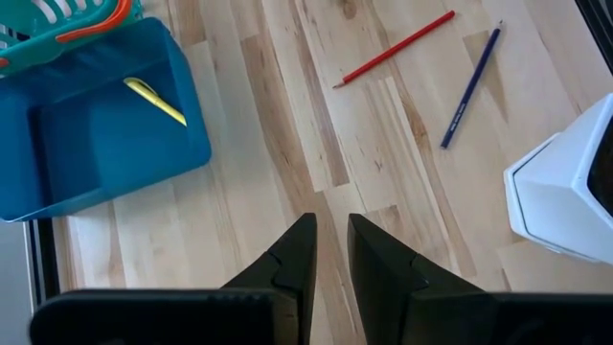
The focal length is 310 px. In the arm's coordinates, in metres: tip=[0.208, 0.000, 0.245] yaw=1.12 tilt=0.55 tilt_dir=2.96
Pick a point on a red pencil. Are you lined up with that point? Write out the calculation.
Red pencil: pixel (439, 22)
Where the gripper would land: (356, 230)
Error right in the picture ≈ 0.113 m
Error up in the picture ≈ 0.257 m
Picture right, in the arm's axes = (cos(yaw), sin(yaw)) = (cos(1.12), sin(1.12)) = (0.436, 0.900)
Picture up, in the arm's axes = (-sin(yaw), cos(yaw)) = (-0.900, 0.436)
Move = error right · picture right + error up · picture up = 0.113 · (0.436, 0.900) + 0.257 · (-0.900, 0.436) = (-0.182, 0.214) m
Goal = tip + move = (0.208, 0.000) + (-0.182, 0.214) = (0.026, 0.214) m
Distance to move = √((-0.182)² + 0.214²) = 0.281 m
Lined up (within 0.02 m)? 0.281 ≥ 0.02, so no
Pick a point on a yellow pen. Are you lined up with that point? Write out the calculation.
Yellow pen: pixel (135, 82)
Where the gripper would land: (356, 230)
Error right in the picture ≈ -0.295 m
Error up in the picture ≈ 0.204 m
Picture right, in the arm's axes = (cos(yaw), sin(yaw)) = (cos(1.12), sin(1.12)) = (0.436, 0.900)
Picture up, in the arm's axes = (-sin(yaw), cos(yaw)) = (-0.900, 0.436)
Move = error right · picture right + error up · picture up = -0.295 · (0.436, 0.900) + 0.204 · (-0.900, 0.436) = (-0.312, -0.177) m
Goal = tip + move = (0.208, 0.000) + (-0.312, -0.177) = (-0.104, -0.177) m
Distance to move = √((-0.312)² + (-0.177)²) = 0.359 m
Lined up (within 0.02 m)? 0.359 ≥ 0.02, so no
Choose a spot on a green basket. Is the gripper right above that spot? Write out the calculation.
Green basket: pixel (90, 17)
Where the gripper would land: (356, 230)
Error right in the picture ≈ -0.287 m
Error up in the picture ≈ 0.240 m
Picture right, in the arm's axes = (cos(yaw), sin(yaw)) = (cos(1.12), sin(1.12)) = (0.436, 0.900)
Picture up, in the arm's axes = (-sin(yaw), cos(yaw)) = (-0.900, 0.436)
Move = error right · picture right + error up · picture up = -0.287 · (0.436, 0.900) + 0.240 · (-0.900, 0.436) = (-0.341, -0.154) m
Goal = tip + move = (0.208, 0.000) + (-0.341, -0.154) = (-0.133, -0.154) m
Distance to move = √((-0.341)² + (-0.154)²) = 0.374 m
Lined up (within 0.02 m)? 0.374 ≥ 0.02, so no
